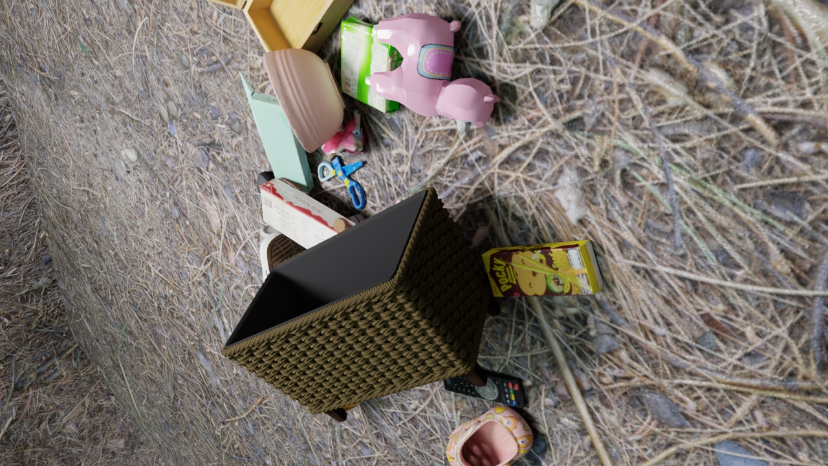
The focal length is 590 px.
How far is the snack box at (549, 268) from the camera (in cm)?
72.4
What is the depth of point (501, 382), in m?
0.87
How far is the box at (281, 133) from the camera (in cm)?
97.3
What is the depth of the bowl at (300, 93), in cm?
83.6
